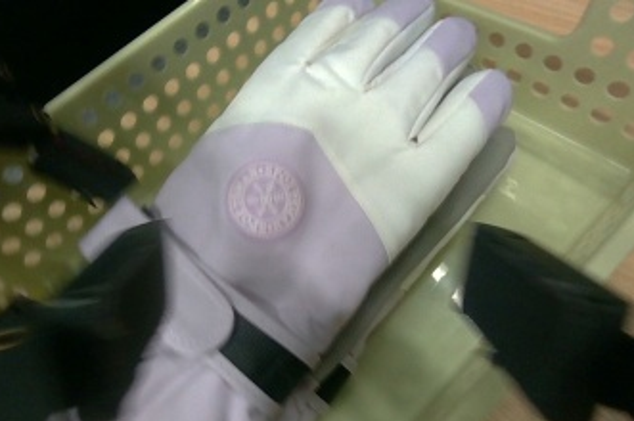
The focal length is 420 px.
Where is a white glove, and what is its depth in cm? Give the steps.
Pixel: (309, 186)
Edge pixels: (186, 159), (364, 292)
Span in the image = sqrt((364 - 186)**2 + (292 - 159)**2) = 222 px
Real span ~ 9.0 cm
Depth = focal length * real span / span in the image = 420 * 9.0 / 222 = 17.0 cm
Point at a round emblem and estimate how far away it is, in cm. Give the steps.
Pixel: (267, 199)
Edge pixels: (228, 200), (303, 200)
Span in the image = 303 - 228 = 75 px
Real span ~ 2.8 cm
Depth = focal length * real span / span in the image = 420 * 2.8 / 75 = 15.7 cm
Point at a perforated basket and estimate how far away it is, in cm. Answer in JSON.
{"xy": [588, 186], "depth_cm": 20.1}
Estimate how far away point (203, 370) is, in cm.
14.0
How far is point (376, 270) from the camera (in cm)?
14.9
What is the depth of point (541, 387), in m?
0.069
